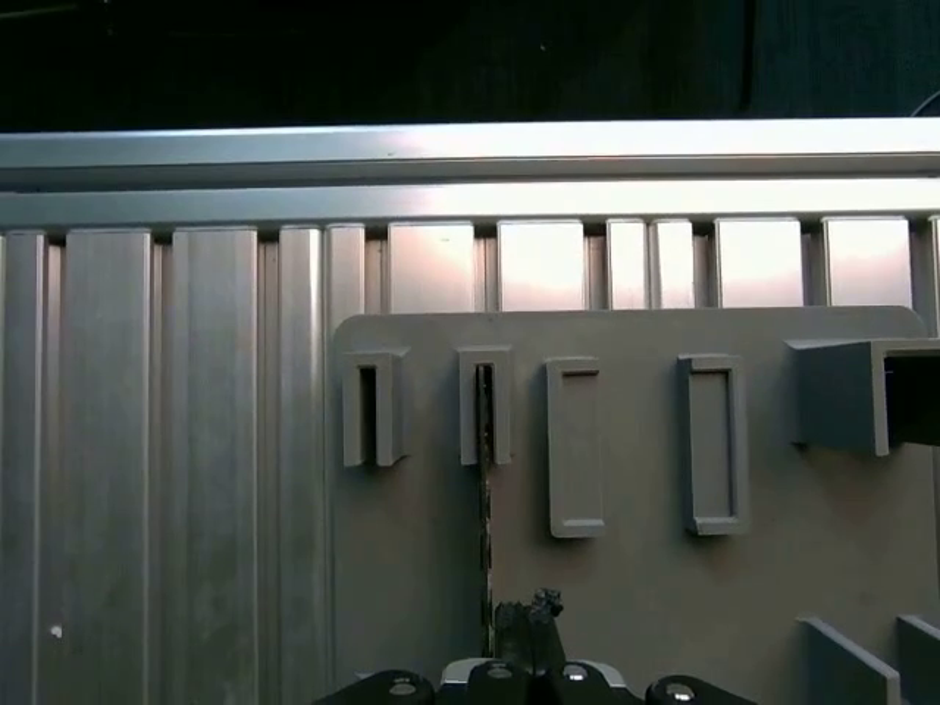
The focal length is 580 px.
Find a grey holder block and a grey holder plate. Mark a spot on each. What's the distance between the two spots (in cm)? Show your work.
Grey holder block: at (867, 392), depth ≈ 16.6 cm
Grey holder plate: at (707, 544), depth ≈ 20.0 cm
Offset in the image plane ≈ 6.3 cm
Depth offset = 20.0 - 16.6 = 3.4 cm
Straight-line distance = sqrt(offset in the image plane^2 + depth offset^2) = sqrt(6.3^2 + 3.4^2) = 7.2 cm
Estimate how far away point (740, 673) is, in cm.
20.0
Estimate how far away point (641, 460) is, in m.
0.200
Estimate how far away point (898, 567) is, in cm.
20.0
